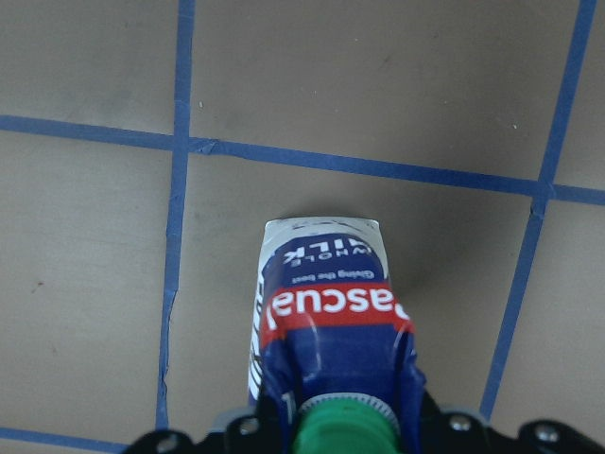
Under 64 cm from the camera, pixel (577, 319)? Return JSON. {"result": true}
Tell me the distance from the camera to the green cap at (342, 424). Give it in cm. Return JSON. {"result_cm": 11.9}
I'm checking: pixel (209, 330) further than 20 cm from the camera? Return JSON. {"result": true}
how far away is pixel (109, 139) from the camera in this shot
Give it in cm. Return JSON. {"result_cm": 28.6}
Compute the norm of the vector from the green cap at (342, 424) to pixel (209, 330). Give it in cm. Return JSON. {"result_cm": 21.4}
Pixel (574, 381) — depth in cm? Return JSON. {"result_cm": 32.1}
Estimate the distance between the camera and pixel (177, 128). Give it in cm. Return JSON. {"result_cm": 28.3}
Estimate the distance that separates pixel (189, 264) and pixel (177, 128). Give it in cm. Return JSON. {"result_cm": 9.2}
